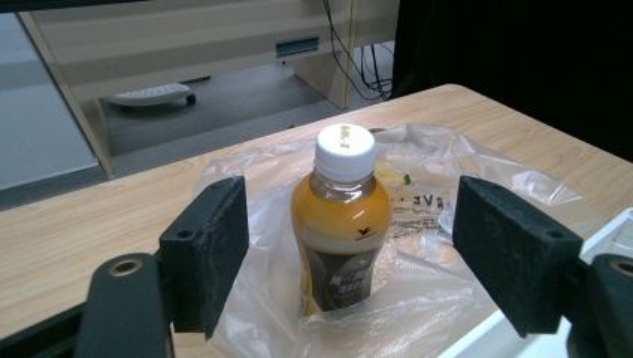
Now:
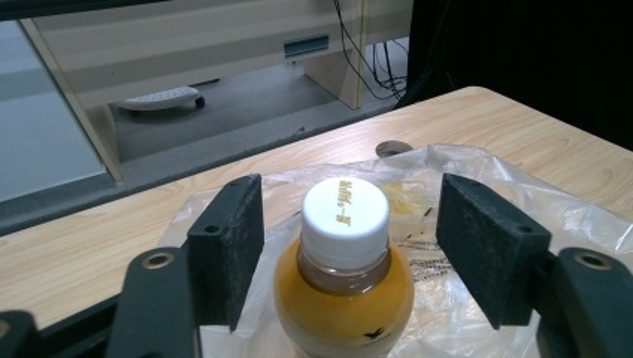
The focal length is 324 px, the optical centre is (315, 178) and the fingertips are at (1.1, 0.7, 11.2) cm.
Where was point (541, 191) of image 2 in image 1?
[496, 161]
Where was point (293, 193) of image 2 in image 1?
[295, 163]
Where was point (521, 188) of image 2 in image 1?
[481, 159]
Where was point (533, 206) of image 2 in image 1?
[490, 173]
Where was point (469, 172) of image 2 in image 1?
[441, 145]
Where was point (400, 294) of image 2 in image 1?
[382, 207]
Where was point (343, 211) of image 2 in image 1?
[344, 141]
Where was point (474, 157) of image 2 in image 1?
[444, 134]
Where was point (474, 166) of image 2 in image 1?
[444, 141]
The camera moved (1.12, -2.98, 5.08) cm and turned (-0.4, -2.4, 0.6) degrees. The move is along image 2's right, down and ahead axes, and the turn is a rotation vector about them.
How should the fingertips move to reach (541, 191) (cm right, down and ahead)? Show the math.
Match in image 1: (496, 161)
Lens distortion: small
Without the rotation = (496, 161) rotated by (0.4, 2.4, -0.6) degrees = (514, 156)
Disparity in y = 156 - 191 = -35 px
Pixels from centre = 156 - 178 = -22 px
Depth = (focal length * move down - pixels from centre * move ahead) / disparity = (324 * (-2.98) - (-22) * 5.08) / (-35) = (-965.52 - (-111.76)) / (-35) = -853.76 / (-35) = 24.4 cm
Right of the camera: about 17.2 cm
Down from the camera: about 1.0 cm
From the fingertips = (right, down, depth) - fingertips = (17.2, 1.0, 24.4) - (1.1, 0.7, 11.2) = (16.1, 0.3, 13.2) cm
Would the fingertips close on that exact spot? no
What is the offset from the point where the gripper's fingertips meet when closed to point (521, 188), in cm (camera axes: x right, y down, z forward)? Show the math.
Match in image 1: (481, 159)
Lens distortion: small
Without the rotation = (481, 159) rotated by (0.4, 2.4, -0.6) degrees = (498, 154)
Disparity in y = 154 - 188 = -34 px
Pixels from centre = 154 - 178 = -24 px
Depth = (focal length * move down - pixels from centre * move ahead) / disparity = (324 * (-2.98) - (-24) * 5.08) / (-34) = (-965.52 - (-121.92)) / (-34) = -843.6 / (-34) = 24.8 cm
Right of the camera = (x - centre x) * depth / focal length = (521 - 315) * 24.8 / 324 = 15.8 cm
Down from the camera = (y - centre y) * depth / focal length = (188 - 178) * 24.8 / 324 = 0.8 cm
From the fingertips = (right, down, depth) - fingertips = (15.8, 0.8, 24.8) - (1.1, 0.7, 11.2) = (14.7, 0.1, 13.6) cm
Would the fingertips close on that exact spot? no
